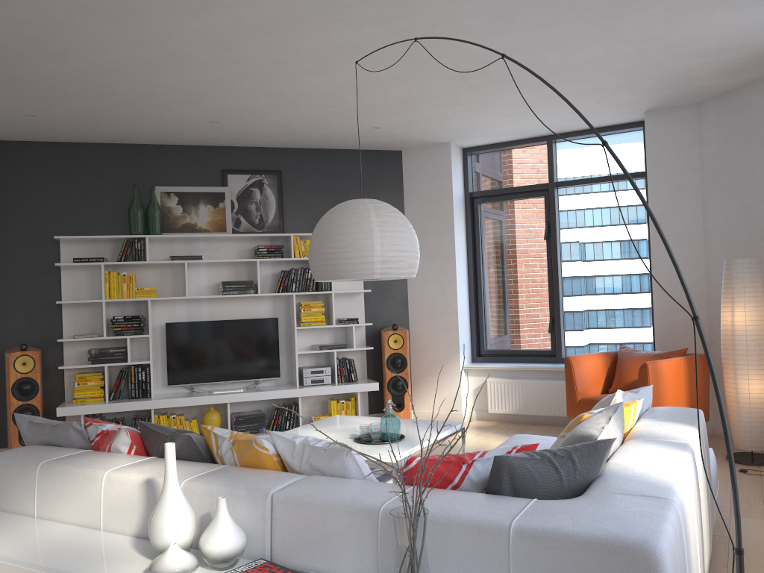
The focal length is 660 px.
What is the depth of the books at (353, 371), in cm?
699.3
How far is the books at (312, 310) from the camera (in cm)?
691.2
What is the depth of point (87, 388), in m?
6.257
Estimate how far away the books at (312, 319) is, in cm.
689.9
